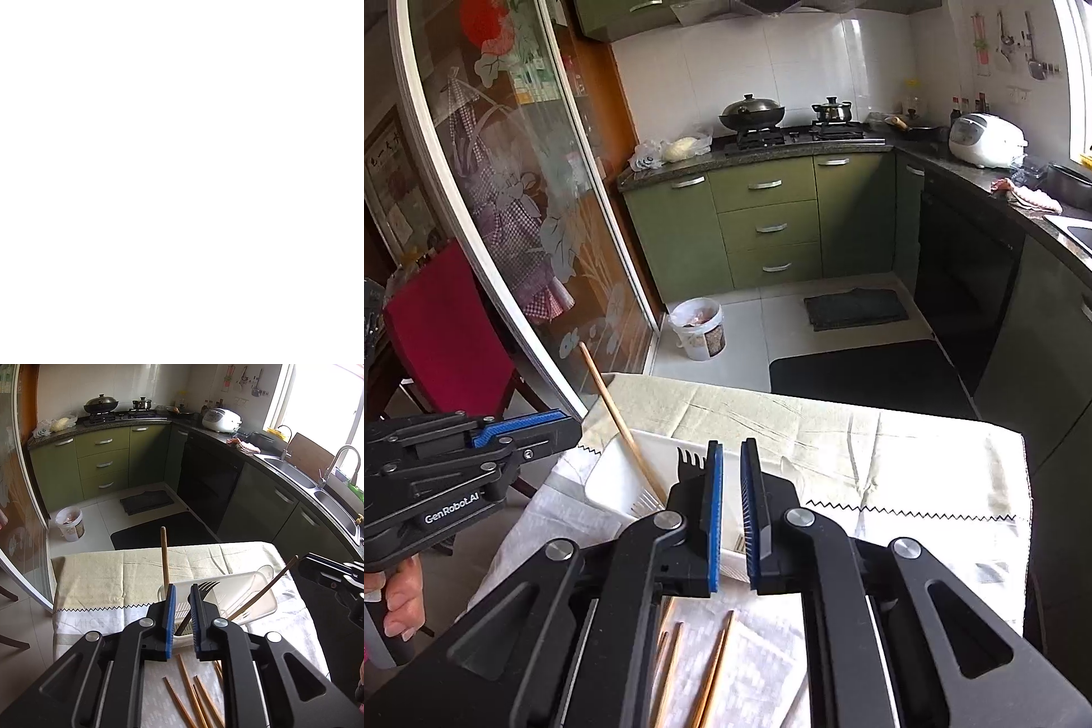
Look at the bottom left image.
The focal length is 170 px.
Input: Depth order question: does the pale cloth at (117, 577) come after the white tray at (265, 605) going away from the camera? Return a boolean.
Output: True
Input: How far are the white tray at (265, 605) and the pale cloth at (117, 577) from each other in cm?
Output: The distance of the white tray at (265, 605) from the pale cloth at (117, 577) is about 29.2 centimeters.
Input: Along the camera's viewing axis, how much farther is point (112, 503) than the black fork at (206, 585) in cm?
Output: From the viewpoint, point (112, 503) is farther than the black fork at (206, 585) by approximately 138.1 centimeters.
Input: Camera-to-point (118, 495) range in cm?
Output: Relative to the camera, point (118, 495) sits at a depth of 162.4 centimeters.
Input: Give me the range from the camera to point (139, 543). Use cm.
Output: Looking through the camera, point (139, 543) is about 132.0 centimeters away.
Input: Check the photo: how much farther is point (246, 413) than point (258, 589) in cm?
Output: Behind point (258, 589), at a greater camera distance, sits point (246, 413), by 94.9 centimeters.
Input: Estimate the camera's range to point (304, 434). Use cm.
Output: From the viewpoint of this photo, point (304, 434) is 92.7 centimeters away.
